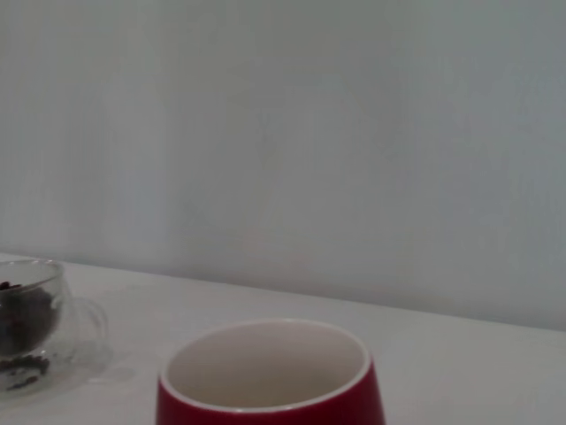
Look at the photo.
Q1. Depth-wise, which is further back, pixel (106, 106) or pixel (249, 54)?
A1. pixel (106, 106)

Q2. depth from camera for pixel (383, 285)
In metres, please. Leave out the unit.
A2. 0.528

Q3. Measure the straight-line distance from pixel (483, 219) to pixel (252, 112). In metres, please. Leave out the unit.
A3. 0.239

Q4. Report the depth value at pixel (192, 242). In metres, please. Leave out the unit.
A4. 0.603

